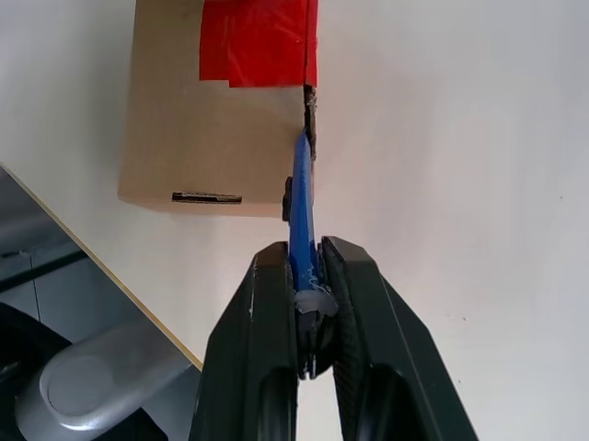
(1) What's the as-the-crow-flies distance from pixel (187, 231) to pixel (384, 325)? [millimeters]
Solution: 196 millimeters.
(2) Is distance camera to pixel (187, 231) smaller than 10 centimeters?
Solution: No.
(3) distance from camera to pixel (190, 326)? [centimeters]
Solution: 24 centimeters.
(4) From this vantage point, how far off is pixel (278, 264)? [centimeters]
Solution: 8 centimeters.
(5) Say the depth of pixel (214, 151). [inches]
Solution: 6 inches.
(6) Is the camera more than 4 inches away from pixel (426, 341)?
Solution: No.
